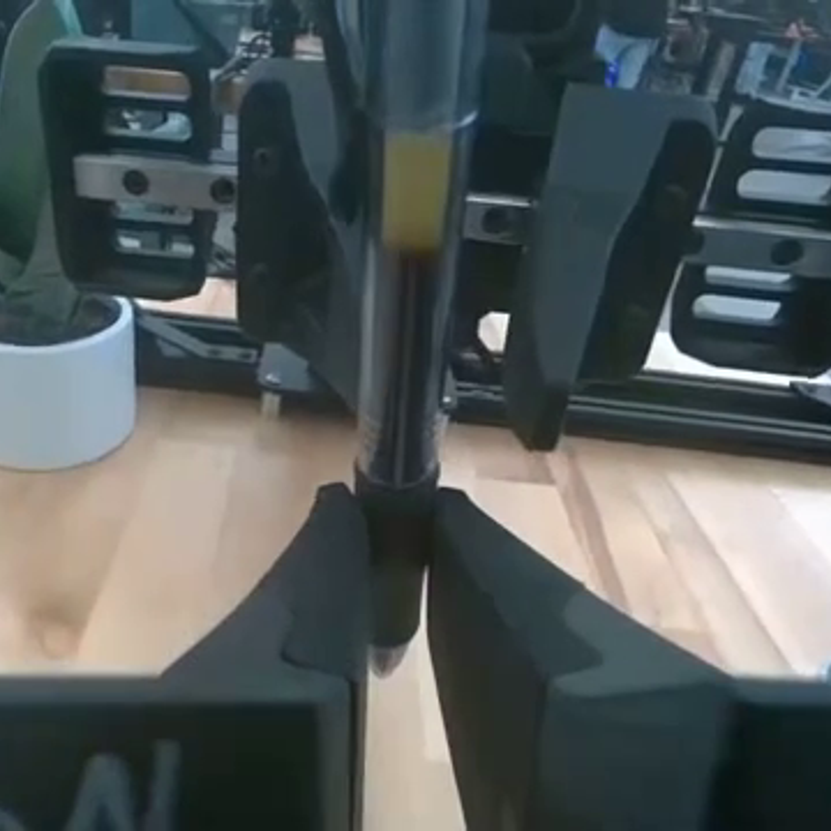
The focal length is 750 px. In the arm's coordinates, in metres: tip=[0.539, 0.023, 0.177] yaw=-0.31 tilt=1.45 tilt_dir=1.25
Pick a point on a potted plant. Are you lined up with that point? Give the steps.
Potted plant: at (40, 338)
Spot straight below the gripper: (379, 540)
Gap right in the picture ≈ -0.142 m
Gap up in the picture ≈ 0.275 m
Picture right, in the arm's axes = (cos(yaw), sin(yaw)) = (cos(-0.31), sin(-0.31)) = (0.952, -0.305)
Picture up, in the arm's axes = (-sin(yaw), cos(yaw)) = (0.305, 0.952)
Move = gap right * picture right + gap up * picture up = -0.142 * (0.952, -0.305) + 0.275 * (0.305, 0.952) = (-0.051, 0.305) m
Target = tip + move = (0.539, 0.023) + (-0.051, 0.305) = (0.488, 0.328) m
Length of the move = sqrt((-0.051)^2 + 0.305^2) = 0.309 m
Lined up (within 0.02 m)? 0.309 >= 0.02, so no
